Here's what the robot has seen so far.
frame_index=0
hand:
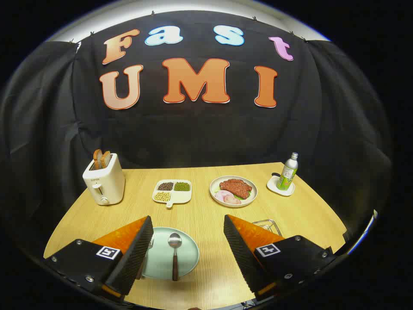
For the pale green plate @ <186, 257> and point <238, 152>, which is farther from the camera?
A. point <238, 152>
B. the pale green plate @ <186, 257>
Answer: A
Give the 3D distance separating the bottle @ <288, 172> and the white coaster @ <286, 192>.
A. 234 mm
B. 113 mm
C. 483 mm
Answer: B
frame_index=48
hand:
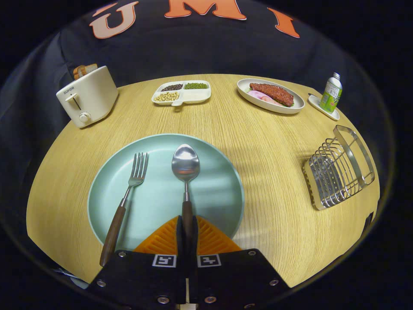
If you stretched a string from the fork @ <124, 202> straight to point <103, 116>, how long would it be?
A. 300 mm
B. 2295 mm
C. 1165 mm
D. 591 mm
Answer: A
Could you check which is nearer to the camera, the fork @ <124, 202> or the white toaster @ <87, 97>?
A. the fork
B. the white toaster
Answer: A
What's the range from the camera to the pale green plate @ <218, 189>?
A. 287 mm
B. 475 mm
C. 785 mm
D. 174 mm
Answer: D
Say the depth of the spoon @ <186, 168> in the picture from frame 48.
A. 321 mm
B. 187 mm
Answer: B
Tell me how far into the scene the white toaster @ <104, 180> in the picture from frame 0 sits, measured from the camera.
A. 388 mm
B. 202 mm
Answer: A
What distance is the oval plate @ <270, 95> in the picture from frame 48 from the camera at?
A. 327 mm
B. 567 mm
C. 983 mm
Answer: A
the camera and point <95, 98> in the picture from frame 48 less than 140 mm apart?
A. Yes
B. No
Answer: B
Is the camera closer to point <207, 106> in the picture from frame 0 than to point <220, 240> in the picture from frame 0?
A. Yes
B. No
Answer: B
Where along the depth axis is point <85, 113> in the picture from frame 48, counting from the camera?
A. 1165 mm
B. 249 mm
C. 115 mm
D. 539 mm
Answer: B
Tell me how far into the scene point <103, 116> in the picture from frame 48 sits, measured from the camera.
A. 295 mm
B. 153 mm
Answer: A
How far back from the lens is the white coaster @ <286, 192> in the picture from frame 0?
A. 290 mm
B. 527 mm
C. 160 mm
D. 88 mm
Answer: B
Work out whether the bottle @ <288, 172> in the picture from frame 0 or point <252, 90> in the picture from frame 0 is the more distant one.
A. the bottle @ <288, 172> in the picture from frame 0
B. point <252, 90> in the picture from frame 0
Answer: B
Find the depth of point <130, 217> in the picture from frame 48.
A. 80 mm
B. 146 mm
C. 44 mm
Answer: B
